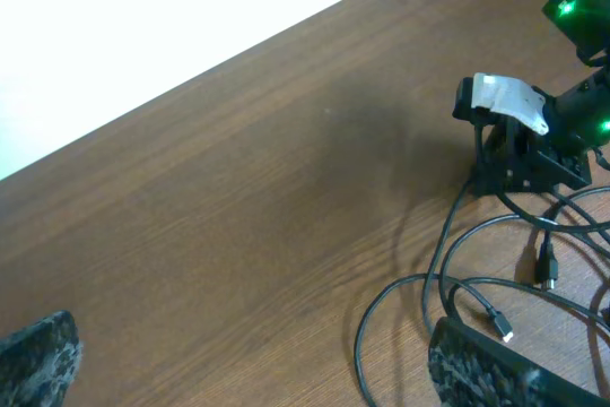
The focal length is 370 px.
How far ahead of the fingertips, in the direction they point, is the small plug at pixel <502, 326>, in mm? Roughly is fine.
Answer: 197 mm
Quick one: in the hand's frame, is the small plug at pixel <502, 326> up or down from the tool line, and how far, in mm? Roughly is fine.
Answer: Down: 192 mm
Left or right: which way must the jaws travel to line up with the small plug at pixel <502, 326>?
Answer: Right
